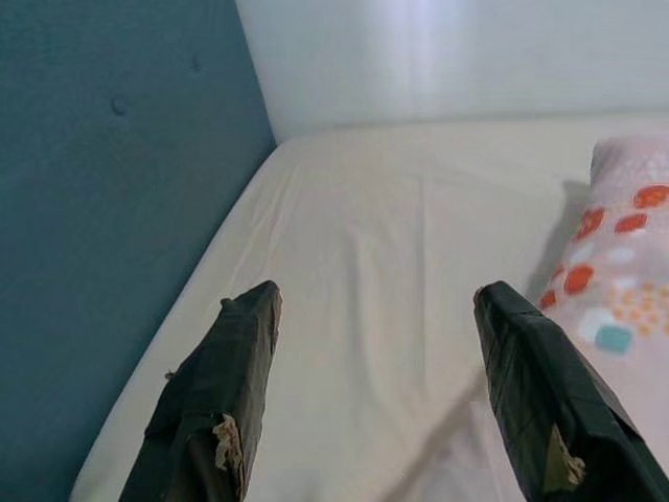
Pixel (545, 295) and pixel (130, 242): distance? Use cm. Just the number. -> 50.1
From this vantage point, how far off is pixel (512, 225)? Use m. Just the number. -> 0.609
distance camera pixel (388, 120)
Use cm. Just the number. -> 92.8
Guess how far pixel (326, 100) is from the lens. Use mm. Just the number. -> 929
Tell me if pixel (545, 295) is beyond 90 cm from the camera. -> no
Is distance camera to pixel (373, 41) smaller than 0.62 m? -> no
